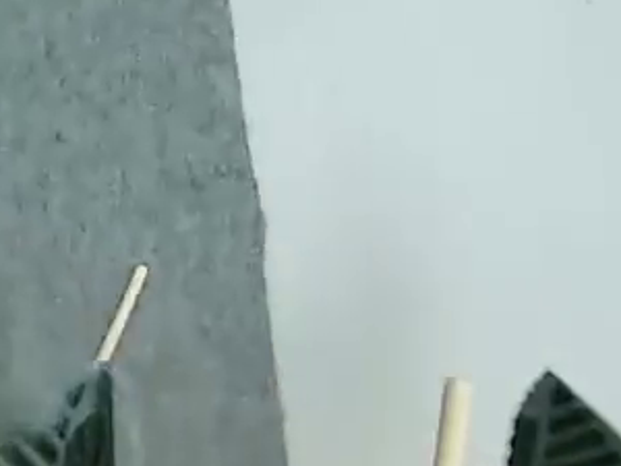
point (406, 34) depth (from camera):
45.3 centimeters.
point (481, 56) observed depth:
43.6 centimeters.
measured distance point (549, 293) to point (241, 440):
17.4 centimeters.
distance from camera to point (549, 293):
43.8 centimeters.
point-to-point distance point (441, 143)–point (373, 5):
7.4 centimeters.
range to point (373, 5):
46.0 centimeters.
